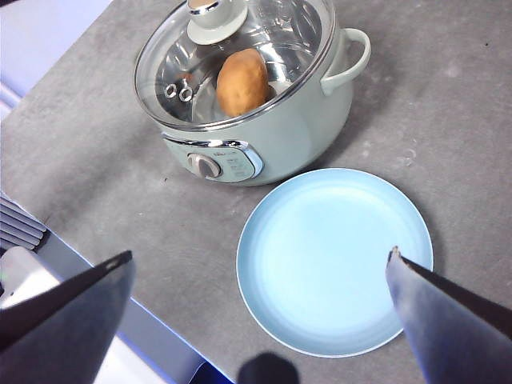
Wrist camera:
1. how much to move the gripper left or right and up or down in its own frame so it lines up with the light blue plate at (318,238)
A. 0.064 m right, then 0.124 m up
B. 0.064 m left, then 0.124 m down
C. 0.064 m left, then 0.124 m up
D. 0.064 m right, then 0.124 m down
D
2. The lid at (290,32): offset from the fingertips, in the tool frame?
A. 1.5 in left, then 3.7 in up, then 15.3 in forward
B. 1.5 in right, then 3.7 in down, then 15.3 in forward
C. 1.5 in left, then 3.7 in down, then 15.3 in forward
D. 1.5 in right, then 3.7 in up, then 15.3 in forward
D
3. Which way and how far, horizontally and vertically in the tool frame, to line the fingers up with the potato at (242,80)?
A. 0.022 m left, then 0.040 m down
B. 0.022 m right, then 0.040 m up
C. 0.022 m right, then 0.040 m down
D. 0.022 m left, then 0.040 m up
D
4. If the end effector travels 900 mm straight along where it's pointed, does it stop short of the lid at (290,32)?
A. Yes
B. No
B
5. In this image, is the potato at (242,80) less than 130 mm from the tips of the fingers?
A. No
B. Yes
A
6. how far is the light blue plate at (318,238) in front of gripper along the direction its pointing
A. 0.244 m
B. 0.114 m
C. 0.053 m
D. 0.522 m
A
